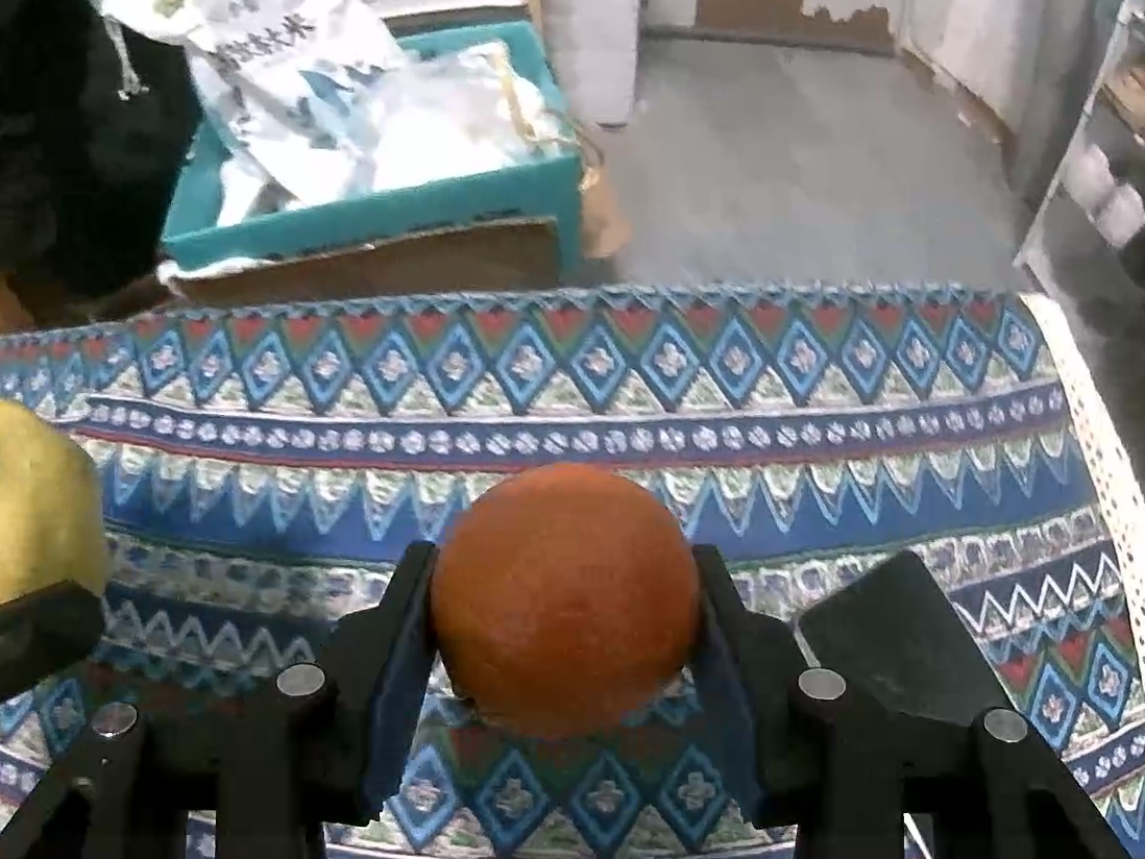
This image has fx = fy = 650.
Within the camera frame, is the small orange at (566,580) situated up or down from the teal crate at (543,189)?
=> down
If a person carried the teal crate at (543,189) to the small orange at (566,580), would they be moving it farther from the camera or closer to the camera?
=> closer
Does the width of the small orange at (566,580) exceed 0.9 inches? Yes or no?
=> yes
